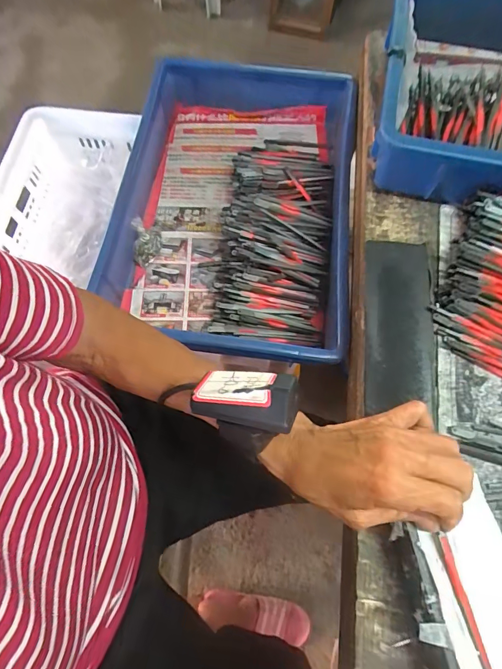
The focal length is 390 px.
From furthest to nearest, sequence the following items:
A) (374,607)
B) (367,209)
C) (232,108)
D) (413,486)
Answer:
1. (232,108)
2. (367,209)
3. (374,607)
4. (413,486)

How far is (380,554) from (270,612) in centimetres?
63.0

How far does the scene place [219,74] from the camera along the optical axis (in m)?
0.51

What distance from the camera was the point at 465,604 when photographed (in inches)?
9.64

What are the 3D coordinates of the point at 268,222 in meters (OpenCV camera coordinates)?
(0.021, -0.135, 0.463)

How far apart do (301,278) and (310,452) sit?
24.9 centimetres

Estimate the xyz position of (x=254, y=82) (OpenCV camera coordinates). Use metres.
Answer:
(0.005, -0.348, 0.527)

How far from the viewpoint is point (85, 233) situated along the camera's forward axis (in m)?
0.65

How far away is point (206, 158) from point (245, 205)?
0.15 m

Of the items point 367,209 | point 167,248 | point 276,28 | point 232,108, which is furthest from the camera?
point 276,28

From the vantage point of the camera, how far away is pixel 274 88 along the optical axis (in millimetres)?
544

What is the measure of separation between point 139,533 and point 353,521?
204mm

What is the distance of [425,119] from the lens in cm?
39.3

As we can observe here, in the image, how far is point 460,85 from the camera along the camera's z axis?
1.277ft

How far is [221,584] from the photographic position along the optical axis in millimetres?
828

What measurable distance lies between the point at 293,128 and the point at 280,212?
0.640 feet

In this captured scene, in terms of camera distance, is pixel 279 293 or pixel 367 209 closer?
pixel 367 209

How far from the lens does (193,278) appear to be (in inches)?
19.40

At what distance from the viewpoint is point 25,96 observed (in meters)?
1.29

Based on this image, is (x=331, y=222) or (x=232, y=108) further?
(x=232, y=108)

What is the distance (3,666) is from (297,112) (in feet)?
2.13

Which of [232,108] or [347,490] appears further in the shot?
[232,108]

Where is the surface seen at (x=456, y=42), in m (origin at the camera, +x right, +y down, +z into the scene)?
(0.257, -0.366, 0.482)
